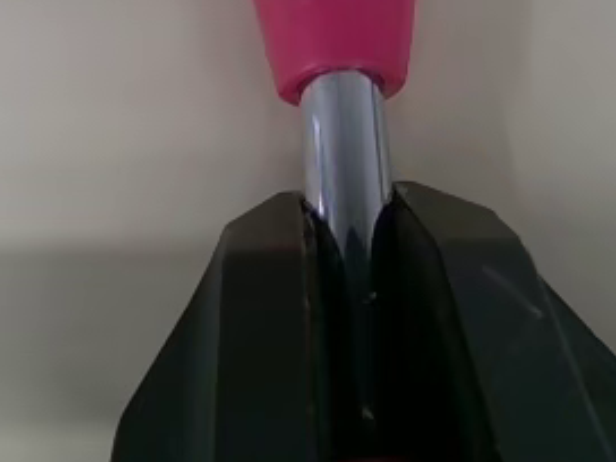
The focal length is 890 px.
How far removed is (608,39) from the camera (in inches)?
4.22

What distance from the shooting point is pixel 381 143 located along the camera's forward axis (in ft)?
0.308

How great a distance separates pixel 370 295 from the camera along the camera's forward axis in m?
0.088

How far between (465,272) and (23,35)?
6.4 cm

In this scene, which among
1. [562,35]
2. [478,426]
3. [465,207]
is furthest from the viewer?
[562,35]

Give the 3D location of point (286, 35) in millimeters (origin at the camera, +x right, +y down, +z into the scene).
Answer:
(-2, -21, 96)

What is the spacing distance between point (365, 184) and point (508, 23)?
0.032 metres

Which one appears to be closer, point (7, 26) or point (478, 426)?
point (478, 426)

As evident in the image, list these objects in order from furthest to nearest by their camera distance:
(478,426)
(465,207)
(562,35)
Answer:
1. (562,35)
2. (465,207)
3. (478,426)

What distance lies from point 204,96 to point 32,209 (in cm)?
2.4

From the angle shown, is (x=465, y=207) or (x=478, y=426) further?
(x=465, y=207)

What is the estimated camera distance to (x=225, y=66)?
10.5 centimetres

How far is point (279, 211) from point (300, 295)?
2.0 cm

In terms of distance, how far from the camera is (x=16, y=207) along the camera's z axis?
0.101 metres

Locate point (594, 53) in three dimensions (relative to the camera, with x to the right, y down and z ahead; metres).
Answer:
(0.034, -0.021, 0.107)

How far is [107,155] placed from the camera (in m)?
0.103

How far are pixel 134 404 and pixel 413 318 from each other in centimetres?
2.6

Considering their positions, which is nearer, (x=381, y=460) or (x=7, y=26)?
(x=381, y=460)

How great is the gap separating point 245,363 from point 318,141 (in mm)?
34

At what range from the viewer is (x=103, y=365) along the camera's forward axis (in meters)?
0.097

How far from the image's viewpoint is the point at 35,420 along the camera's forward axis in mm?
96

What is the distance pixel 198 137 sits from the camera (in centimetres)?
10.3

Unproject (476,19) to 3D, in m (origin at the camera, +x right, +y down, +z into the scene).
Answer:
(0.021, -0.026, 0.107)
